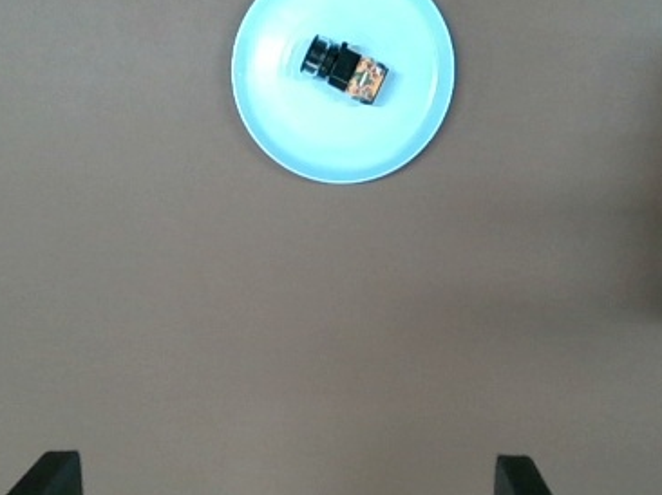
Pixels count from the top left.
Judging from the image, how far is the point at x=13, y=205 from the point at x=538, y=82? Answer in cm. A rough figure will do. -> 48 centimeters
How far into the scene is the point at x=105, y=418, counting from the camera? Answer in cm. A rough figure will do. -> 67 centimeters
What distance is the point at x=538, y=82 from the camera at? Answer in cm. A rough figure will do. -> 59 centimeters
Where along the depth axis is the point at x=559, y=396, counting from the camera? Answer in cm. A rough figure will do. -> 64 centimeters
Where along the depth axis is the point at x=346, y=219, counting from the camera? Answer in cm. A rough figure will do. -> 62 centimeters
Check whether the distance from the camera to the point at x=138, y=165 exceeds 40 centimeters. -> Yep
